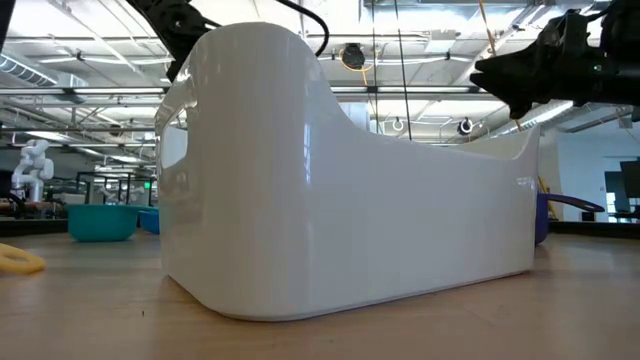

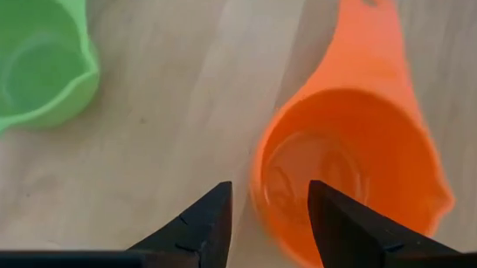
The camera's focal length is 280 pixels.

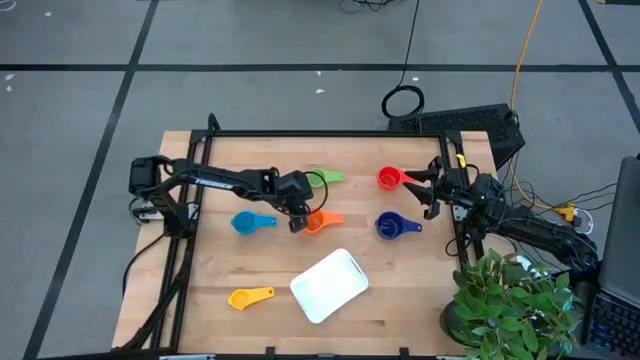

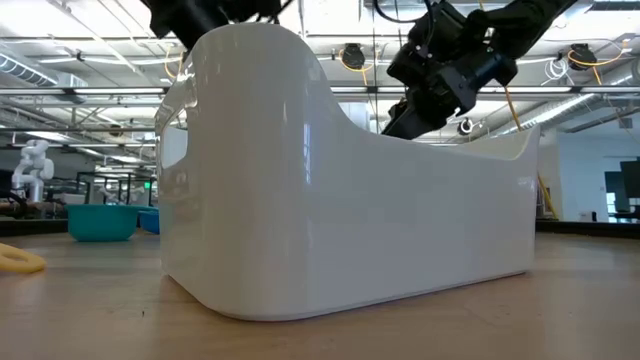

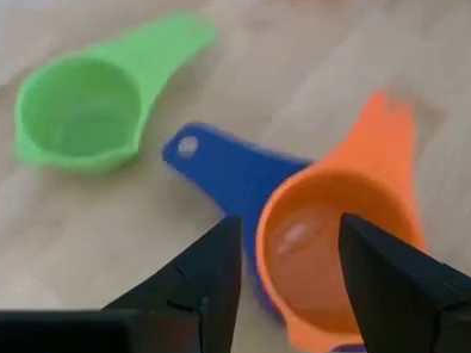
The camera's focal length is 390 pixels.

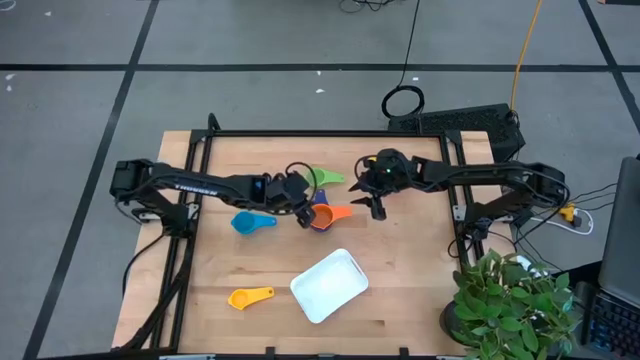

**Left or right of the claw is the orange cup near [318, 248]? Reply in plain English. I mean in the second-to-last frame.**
Right, I think.

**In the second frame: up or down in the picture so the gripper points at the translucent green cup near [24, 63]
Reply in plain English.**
That's a move up.

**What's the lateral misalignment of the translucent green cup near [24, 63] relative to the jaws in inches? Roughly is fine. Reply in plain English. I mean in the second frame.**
Looks like 5 inches left.

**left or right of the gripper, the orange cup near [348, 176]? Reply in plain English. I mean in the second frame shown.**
Should be right.

